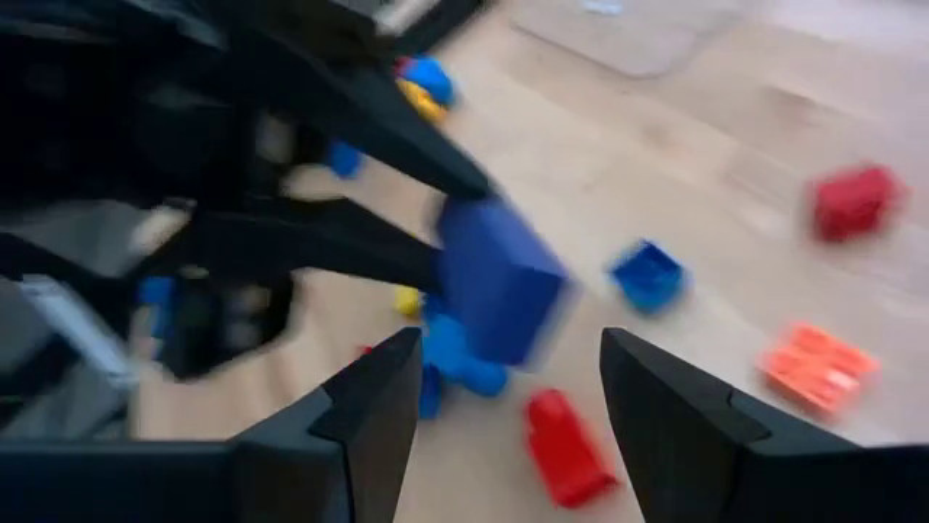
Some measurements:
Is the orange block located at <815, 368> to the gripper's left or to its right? right
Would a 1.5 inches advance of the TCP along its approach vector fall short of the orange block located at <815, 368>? yes
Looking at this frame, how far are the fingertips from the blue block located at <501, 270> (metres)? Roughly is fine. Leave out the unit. 0.02
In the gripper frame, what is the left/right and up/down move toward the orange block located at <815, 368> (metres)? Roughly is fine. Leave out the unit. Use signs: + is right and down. (0.15, 0.06)
